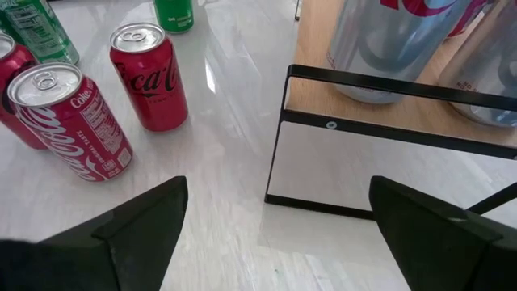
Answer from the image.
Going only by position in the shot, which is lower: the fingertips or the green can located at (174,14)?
the fingertips
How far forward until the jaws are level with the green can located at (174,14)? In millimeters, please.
~403 mm
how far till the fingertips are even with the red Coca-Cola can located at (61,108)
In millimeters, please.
~111 mm
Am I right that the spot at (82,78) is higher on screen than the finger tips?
yes
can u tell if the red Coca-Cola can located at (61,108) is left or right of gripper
left
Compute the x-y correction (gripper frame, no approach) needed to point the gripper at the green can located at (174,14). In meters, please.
0.156 m left, then 0.109 m up
